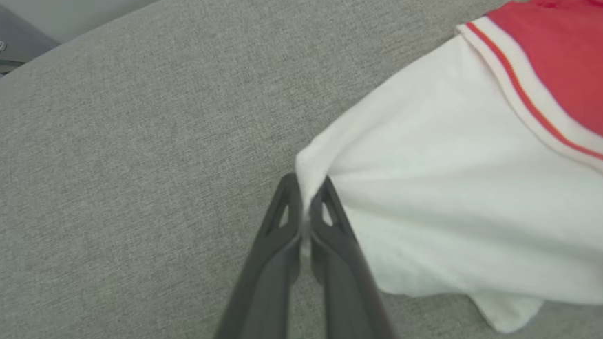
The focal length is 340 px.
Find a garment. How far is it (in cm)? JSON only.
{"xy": [527, 163], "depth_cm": 13.1}
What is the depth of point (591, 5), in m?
0.160
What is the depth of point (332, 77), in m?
0.160
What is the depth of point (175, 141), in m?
0.163
